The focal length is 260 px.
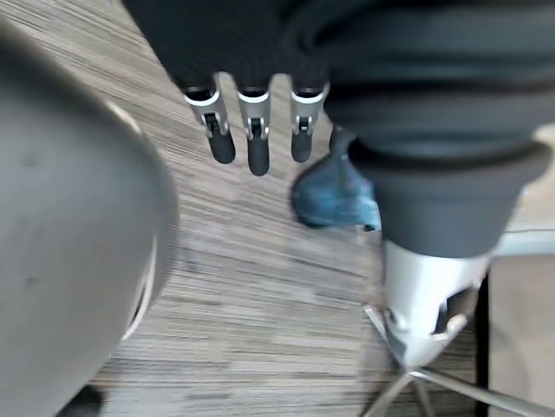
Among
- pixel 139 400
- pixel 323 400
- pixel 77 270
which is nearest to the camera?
pixel 77 270

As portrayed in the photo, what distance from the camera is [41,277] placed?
10.8 centimetres

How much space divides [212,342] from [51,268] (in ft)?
1.76

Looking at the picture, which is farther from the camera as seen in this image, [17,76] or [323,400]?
[323,400]

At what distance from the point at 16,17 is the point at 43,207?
2.230 ft

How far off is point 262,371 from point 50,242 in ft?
2.07

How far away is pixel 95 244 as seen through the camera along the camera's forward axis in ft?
0.42

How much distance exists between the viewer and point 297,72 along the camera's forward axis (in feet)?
0.21

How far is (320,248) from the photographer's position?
0.75m

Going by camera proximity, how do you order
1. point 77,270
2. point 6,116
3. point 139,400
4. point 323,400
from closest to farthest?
point 6,116, point 77,270, point 139,400, point 323,400

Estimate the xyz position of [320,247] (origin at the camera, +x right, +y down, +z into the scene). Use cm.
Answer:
(10.2, 9.0, 75.2)

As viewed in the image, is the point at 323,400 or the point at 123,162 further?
the point at 323,400

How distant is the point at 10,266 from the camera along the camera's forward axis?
0.319 ft

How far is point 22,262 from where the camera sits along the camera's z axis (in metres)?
0.10

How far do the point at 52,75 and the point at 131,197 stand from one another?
0.209ft

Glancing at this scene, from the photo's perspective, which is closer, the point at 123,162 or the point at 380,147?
the point at 380,147

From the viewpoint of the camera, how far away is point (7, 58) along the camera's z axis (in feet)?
0.30

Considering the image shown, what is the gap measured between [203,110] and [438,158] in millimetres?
97

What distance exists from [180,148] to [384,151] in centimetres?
61.5

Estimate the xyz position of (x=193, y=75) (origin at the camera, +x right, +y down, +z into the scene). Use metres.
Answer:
(-0.025, -0.038, 0.072)

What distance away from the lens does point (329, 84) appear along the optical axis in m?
0.06

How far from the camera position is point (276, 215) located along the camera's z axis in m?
0.70

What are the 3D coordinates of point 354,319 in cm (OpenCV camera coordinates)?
(20.6, 30.7, 77.6)
